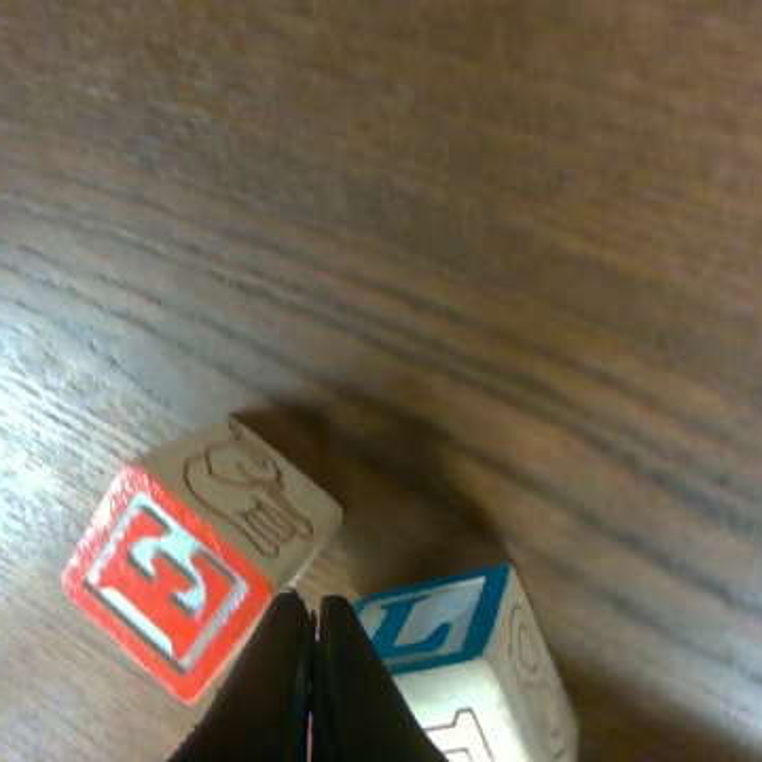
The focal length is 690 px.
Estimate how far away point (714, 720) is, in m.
0.108
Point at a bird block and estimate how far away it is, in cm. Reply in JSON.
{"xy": [212, 525], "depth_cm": 10.1}
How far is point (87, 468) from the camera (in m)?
0.147
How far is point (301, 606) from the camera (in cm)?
8.8
